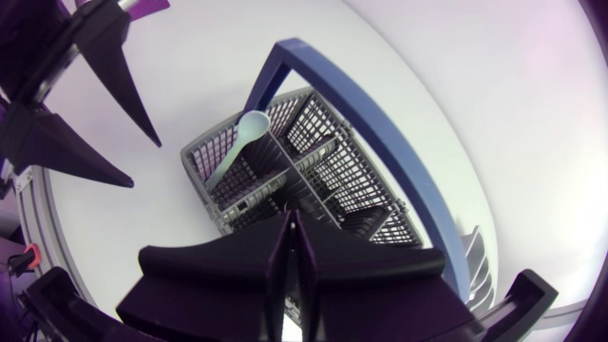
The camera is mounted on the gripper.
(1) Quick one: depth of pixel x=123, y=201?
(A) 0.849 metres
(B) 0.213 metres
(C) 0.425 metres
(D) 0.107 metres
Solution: B
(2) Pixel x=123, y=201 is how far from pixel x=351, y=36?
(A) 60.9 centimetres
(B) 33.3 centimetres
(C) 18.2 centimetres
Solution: A
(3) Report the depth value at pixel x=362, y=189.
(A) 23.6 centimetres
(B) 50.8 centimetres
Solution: A
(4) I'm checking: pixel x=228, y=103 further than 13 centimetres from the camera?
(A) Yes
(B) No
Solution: A
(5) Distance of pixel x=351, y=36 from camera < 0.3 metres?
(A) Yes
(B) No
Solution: B
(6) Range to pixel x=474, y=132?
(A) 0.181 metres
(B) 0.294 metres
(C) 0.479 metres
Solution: C
